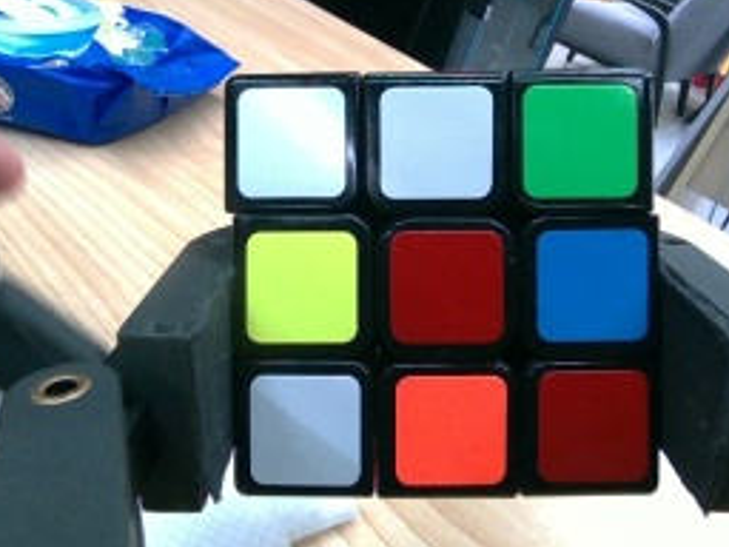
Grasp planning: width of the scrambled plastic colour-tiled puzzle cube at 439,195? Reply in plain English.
Close to 56 mm.
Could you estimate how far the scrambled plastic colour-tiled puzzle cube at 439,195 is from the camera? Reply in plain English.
About 83 mm from the camera.
